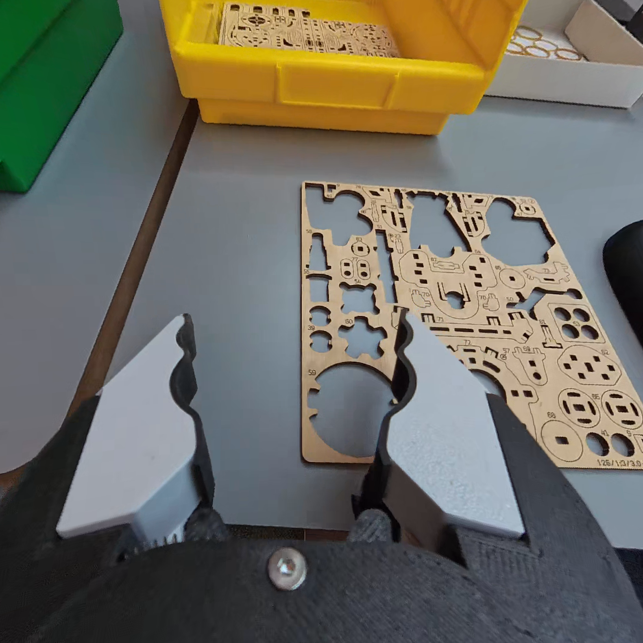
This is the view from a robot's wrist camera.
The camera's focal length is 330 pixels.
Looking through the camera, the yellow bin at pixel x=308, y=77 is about 21.9 cm away.
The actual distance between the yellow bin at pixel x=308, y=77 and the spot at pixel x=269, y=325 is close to 16.7 cm.
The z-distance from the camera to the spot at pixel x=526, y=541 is 5.8 cm.
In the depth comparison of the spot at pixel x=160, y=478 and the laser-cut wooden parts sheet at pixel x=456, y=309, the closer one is the spot at pixel x=160, y=478.
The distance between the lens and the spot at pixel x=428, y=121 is 26.7 cm.
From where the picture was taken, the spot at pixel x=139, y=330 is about 15.6 cm away.
